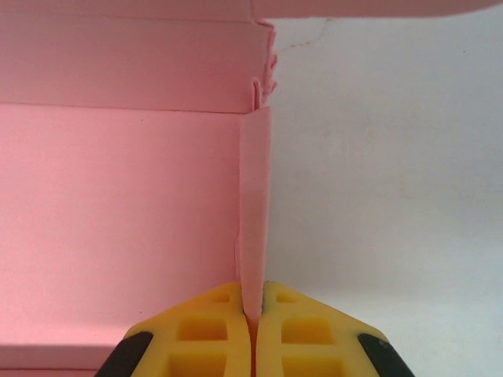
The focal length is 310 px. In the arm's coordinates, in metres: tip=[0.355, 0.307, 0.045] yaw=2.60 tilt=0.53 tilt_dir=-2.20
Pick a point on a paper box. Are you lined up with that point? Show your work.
Paper box: at (118, 220)
Spot straight below the gripper: (250, 279)
Gap right in the picture ≈ -0.050 m
Gap up in the picture ≈ 0.023 m
Picture right, in the arm's axes = (cos(yaw), sin(yaw)) = (cos(2.60), sin(2.60)) = (-0.857, 0.516)
Picture up, in the arm's axes = (-sin(yaw), cos(yaw)) = (-0.516, -0.857)
Move = gap right × picture right + gap up × picture up = -0.050 × (-0.857, 0.516) + 0.023 × (-0.516, -0.857) = (0.031, -0.046) m
Target = tip + move = (0.355, 0.307) + (0.031, -0.046) = (0.386, 0.261) m
Distance to move = √(0.031² + (-0.046)²) = 0.055 m
Lined up (within 0.02 m)? 0.055 ≥ 0.02, so no
